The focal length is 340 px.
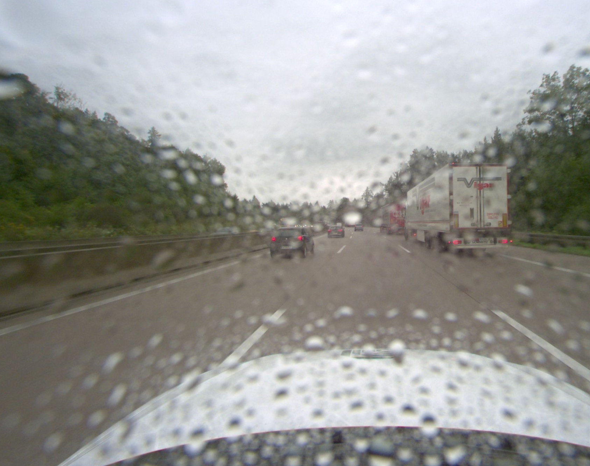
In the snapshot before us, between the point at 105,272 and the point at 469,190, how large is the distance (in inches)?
475

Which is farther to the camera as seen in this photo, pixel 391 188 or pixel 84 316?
pixel 391 188

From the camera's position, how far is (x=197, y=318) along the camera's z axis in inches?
243

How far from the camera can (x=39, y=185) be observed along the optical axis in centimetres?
5919

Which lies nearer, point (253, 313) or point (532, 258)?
point (253, 313)

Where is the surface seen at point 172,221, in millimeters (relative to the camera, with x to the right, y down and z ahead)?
(-18816, -2018, 60296)

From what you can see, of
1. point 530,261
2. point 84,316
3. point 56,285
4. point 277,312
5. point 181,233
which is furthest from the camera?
point 181,233

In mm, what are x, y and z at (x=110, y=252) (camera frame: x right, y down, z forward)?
(-4622, 479, 10096)

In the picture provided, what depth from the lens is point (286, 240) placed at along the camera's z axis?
561 inches

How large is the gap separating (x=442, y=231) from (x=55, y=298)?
524 inches

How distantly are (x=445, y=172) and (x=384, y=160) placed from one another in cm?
2806

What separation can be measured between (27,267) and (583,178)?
28.6m

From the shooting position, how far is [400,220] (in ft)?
130

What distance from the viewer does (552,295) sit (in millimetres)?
5963

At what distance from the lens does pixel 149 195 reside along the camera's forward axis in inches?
2992

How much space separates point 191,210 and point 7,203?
28368mm

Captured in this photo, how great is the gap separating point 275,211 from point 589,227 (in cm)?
1753

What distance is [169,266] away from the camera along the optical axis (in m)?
12.6

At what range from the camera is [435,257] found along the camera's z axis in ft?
41.9

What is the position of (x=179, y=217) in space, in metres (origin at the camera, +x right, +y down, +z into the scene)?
(-19.30, -2.82, 65.15)

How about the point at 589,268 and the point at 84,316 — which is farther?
the point at 589,268

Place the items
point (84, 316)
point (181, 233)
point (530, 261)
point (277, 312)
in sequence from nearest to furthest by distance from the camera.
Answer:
point (277, 312) < point (84, 316) < point (530, 261) < point (181, 233)

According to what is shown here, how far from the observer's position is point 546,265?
9866 millimetres
